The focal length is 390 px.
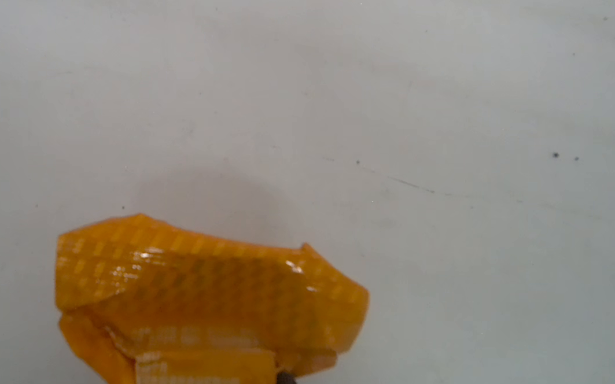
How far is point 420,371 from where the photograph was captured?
12.3 centimetres

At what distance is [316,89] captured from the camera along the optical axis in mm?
131

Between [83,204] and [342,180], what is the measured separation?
7.9 centimetres

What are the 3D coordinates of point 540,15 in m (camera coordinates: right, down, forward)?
(0.079, -0.059, 0.161)

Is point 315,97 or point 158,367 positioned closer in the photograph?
point 158,367

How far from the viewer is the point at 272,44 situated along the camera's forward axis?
0.130 metres

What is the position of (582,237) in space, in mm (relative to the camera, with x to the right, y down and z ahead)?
(80, 13, 145)

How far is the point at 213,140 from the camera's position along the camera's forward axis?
0.388 ft

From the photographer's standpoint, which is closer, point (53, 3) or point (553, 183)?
point (53, 3)

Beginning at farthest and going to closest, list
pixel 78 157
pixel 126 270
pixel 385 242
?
pixel 385 242 > pixel 78 157 > pixel 126 270

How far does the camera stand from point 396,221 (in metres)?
0.130

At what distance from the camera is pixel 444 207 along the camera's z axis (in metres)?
0.135

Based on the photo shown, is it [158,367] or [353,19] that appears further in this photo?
[353,19]

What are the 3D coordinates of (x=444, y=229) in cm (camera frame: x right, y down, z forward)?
(3.9, 1.0, 13.3)

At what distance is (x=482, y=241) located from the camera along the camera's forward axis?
5.35 inches

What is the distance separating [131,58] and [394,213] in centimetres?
9.5

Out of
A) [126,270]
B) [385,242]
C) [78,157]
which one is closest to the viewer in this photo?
[126,270]

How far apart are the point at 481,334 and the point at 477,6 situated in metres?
0.103

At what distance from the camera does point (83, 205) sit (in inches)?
4.07

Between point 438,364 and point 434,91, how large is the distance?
0.258 ft

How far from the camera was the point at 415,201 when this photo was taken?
132 mm

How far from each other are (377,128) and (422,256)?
3.9 centimetres
